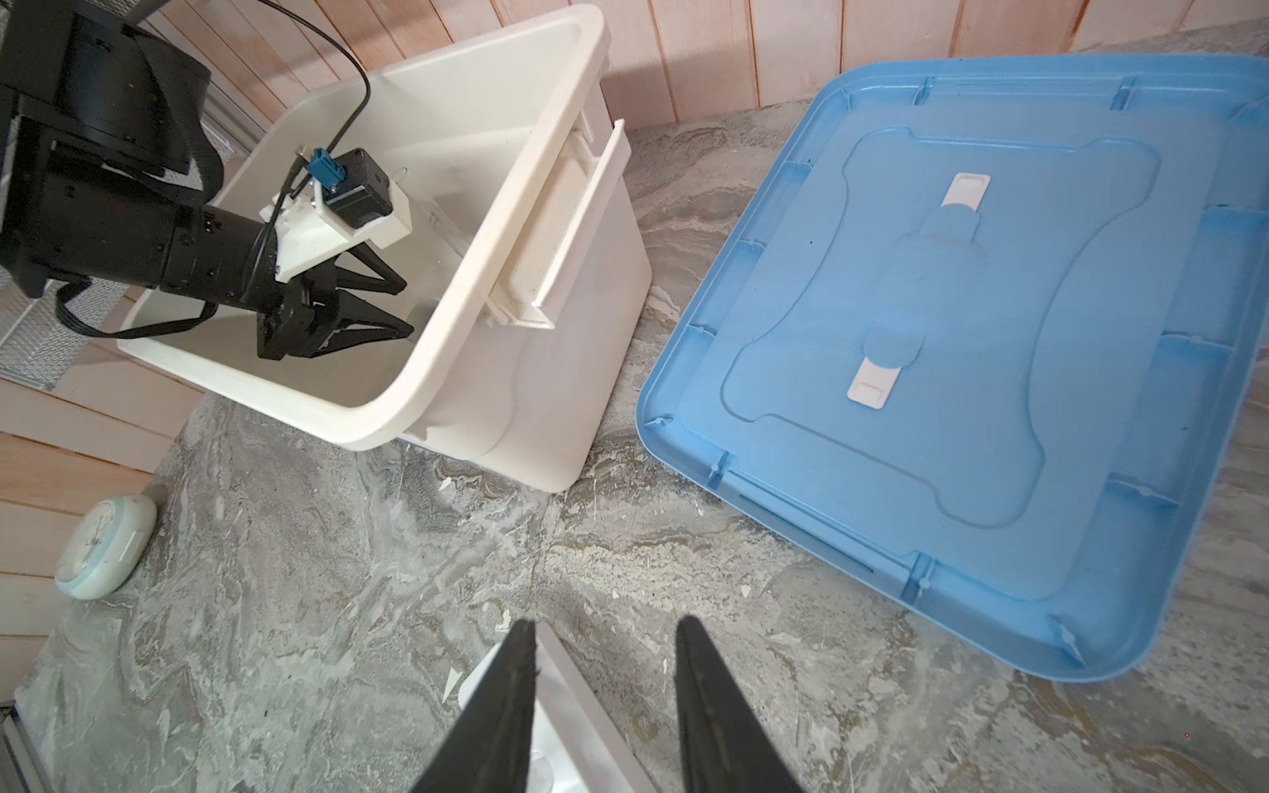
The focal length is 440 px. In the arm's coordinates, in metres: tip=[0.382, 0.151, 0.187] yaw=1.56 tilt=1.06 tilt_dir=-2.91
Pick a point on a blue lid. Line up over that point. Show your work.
Blue lid: pixel (954, 370)
Spot straight below the gripper: (732, 657)
Gap right in the image ≈ 0.140 m
Gap up in the image ≈ 0.125 m
Image right, in the arm's axes = (cos(yaw), sin(yaw)) = (cos(1.56), sin(1.56)) = (0.011, 1.000)
Image up, in the arm's axes = (-sin(yaw), cos(yaw)) = (-1.000, 0.011)
Move = gap right * image right + gap up * image up = 0.140 * (0.011, 1.000) + 0.125 * (-1.000, 0.011) = (-0.123, 0.141) m
New position = tip + move = (0.382, 0.151) + (-0.123, 0.141) = (0.259, 0.292) m
Length of the move = sqrt((-0.123)^2 + 0.141^2) = 0.187 m
Lined up to begin with (within 0.02 m)? 0.187 >= 0.02, so no
